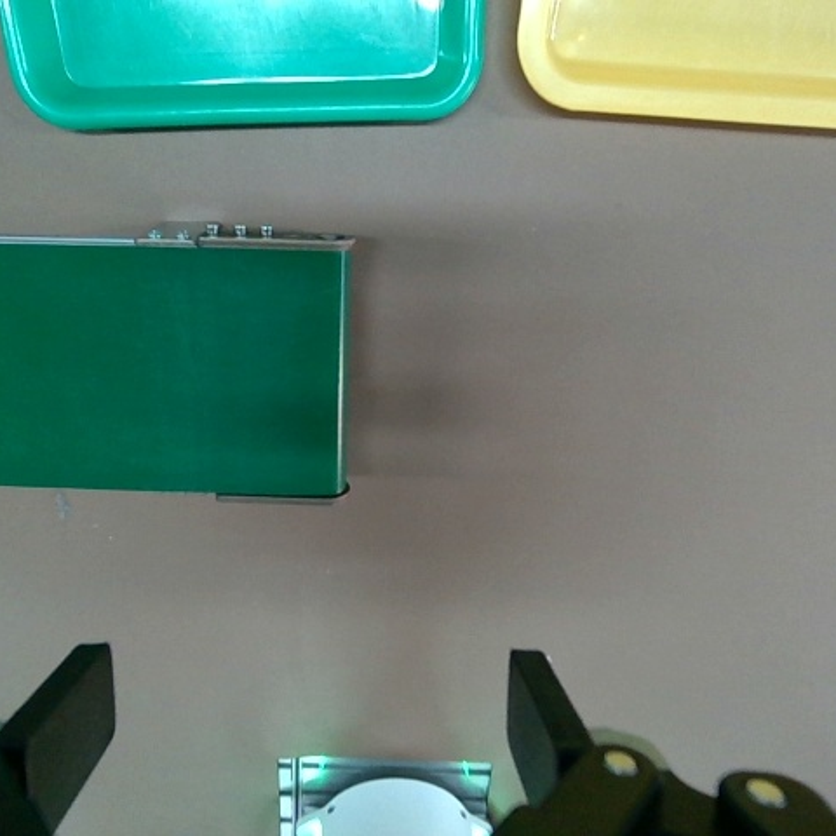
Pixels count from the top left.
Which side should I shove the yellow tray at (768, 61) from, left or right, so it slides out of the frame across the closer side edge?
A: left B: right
A: left

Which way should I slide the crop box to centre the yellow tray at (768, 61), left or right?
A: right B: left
A: right

